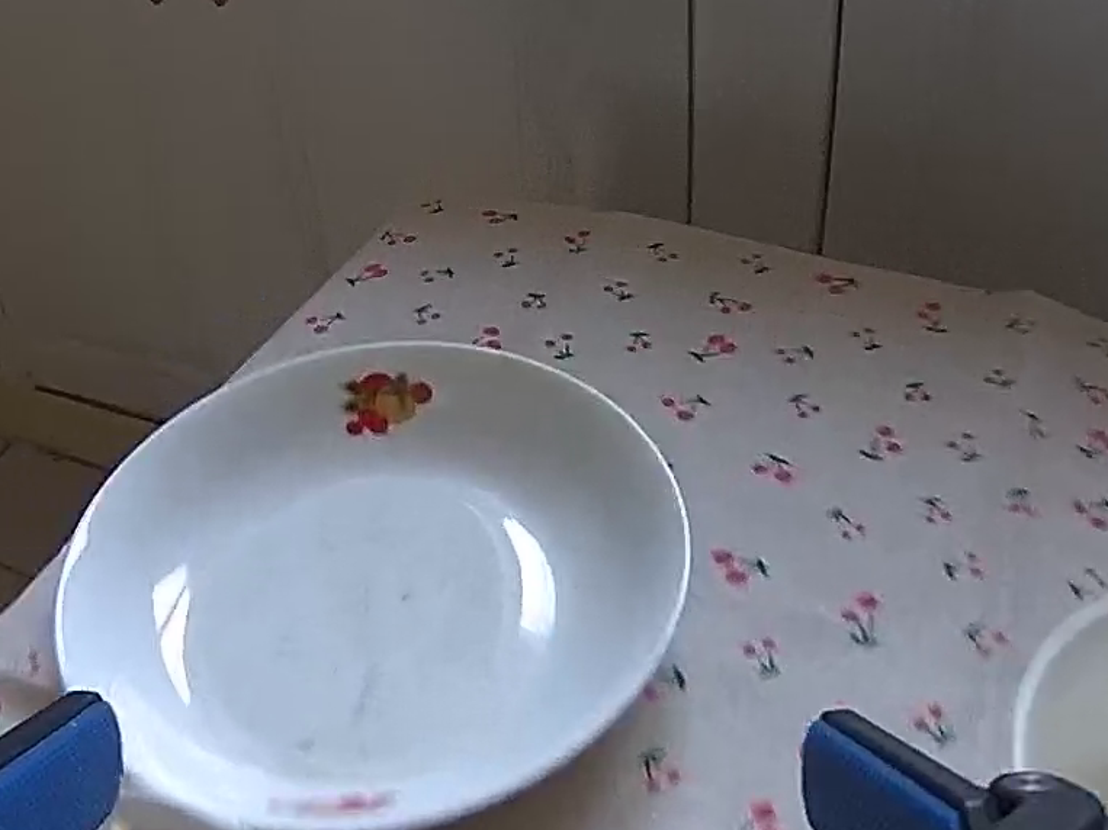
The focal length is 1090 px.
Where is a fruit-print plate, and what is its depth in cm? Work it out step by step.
Position in the image: (382, 582)
Edges: (70, 687), (676, 490)
Apparent span = √((676 − 70)² + (687 − 490)²) = 637 px
Physical span ≈ 17.6 cm
Distance from the camera = focal length × physical span ÷ apparent span = 1090 × 17.6 ÷ 637 = 30.1 cm
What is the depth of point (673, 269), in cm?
43.0
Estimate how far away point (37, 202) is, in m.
0.956
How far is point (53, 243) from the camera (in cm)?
98.7
